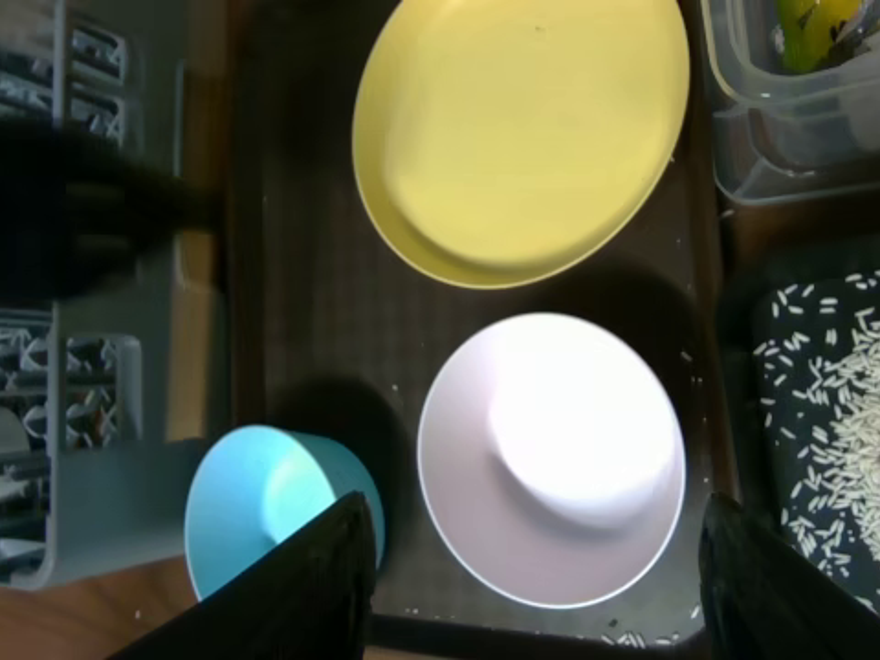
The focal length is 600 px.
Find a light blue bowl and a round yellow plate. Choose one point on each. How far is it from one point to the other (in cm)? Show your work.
Light blue bowl: at (275, 475), depth ≈ 36.1 cm
Round yellow plate: at (517, 121), depth ≈ 30.9 cm
Offset in the image plane ≈ 24.7 cm
Depth offset = 36.1 - 30.9 = 5.2 cm
Distance = √(offset in the image plane² + depth offset²) = √(24.7² + 5.2²) = 25.2 cm
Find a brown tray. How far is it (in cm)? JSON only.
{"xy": [349, 327], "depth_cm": 35.1}
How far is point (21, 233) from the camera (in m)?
0.208
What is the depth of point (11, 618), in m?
0.490
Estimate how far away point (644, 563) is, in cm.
23.5
